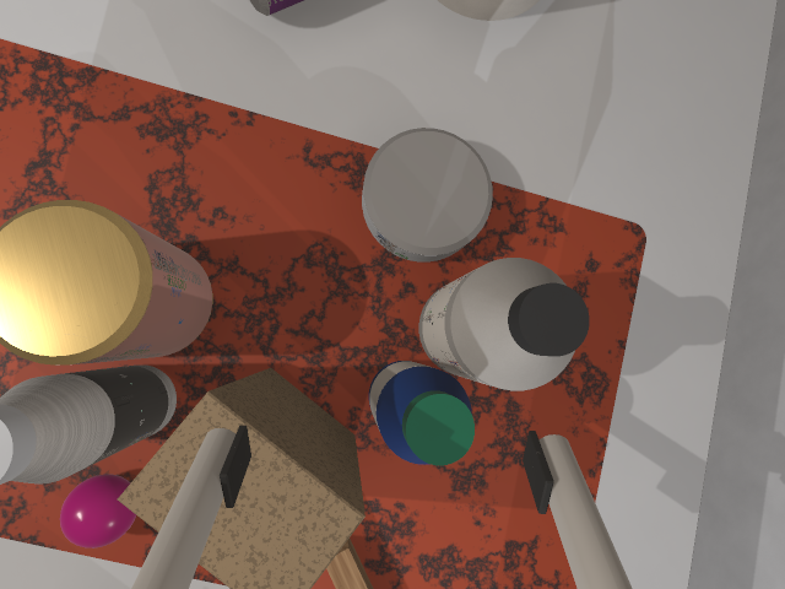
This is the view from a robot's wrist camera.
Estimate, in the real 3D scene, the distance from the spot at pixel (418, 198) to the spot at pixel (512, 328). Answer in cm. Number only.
13
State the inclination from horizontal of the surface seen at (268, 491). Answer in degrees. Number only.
0
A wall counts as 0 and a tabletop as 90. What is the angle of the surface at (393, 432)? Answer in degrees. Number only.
24
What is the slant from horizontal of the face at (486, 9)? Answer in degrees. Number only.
85
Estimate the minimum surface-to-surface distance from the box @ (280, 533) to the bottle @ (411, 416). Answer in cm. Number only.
2
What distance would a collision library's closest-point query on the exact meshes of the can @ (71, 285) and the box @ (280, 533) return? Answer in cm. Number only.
5
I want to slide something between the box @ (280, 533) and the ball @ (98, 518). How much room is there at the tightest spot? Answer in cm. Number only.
6
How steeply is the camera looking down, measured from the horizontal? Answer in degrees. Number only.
82
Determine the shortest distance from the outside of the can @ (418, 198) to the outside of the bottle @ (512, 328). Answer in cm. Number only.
2
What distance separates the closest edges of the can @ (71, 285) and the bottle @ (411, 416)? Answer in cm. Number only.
12
